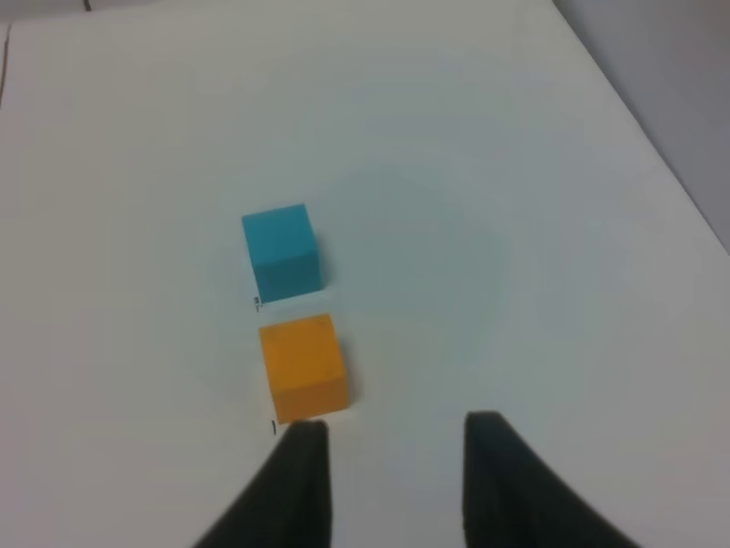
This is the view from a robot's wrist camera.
### Determine whether the blue cube at (280, 234) is positioned to the right of the gripper in the frame. Yes or no?
no

### The orange block at (305, 368) is to the right of the end effector, true? Yes or no?
no

